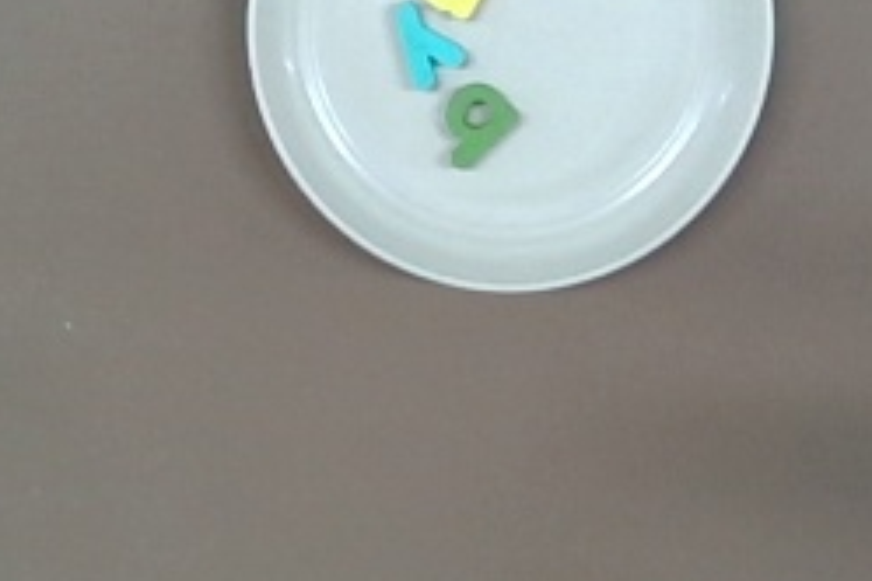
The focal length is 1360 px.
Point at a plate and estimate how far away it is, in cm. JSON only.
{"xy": [621, 22], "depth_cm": 53.0}
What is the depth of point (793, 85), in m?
0.539
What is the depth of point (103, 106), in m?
0.538
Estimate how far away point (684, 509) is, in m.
0.573
